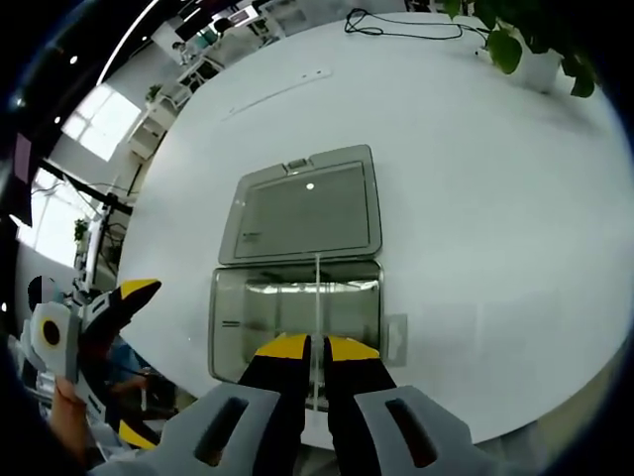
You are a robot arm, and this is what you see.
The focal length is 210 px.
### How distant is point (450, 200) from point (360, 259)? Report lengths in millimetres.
Best guess: 115mm.

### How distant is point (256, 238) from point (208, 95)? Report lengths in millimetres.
Best guess: 774mm.

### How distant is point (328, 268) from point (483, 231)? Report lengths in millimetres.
Best guess: 150mm.

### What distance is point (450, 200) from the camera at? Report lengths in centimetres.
Estimated at 17.2cm.

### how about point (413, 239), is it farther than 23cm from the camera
no

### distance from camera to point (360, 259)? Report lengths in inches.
Its depth is about 5.7in.

